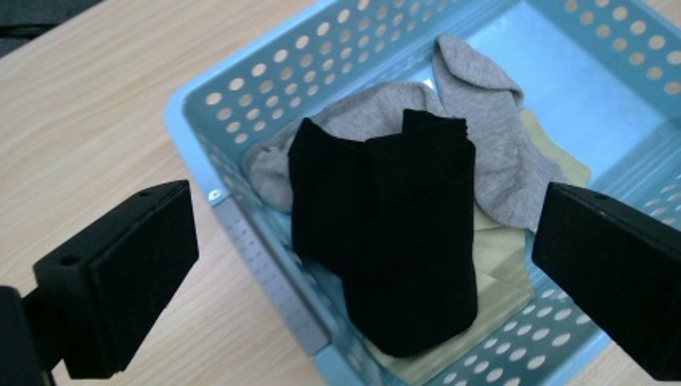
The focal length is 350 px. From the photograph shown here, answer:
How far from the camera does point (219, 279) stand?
235 millimetres

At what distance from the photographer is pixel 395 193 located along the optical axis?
0.626 feet

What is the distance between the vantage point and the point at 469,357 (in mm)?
193

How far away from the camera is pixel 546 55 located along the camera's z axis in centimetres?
27.0

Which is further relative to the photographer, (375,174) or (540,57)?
(540,57)

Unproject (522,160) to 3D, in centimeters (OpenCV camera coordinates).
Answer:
(11.6, -2.1, 22.2)

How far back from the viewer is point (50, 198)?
256 millimetres

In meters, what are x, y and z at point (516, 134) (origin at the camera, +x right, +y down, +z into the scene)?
(0.115, -0.039, 0.228)

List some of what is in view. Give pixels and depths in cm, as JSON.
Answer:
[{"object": "black sock", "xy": [394, 234], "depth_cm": 18.1}]

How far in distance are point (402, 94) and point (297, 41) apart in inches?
3.60

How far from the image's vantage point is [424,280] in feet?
0.61

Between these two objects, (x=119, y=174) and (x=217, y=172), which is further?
(x=119, y=174)

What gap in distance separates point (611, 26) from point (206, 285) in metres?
0.33

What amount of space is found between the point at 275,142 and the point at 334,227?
0.08m

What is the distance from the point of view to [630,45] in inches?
9.53

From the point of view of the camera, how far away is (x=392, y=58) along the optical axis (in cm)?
26.9

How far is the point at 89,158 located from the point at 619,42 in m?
0.40
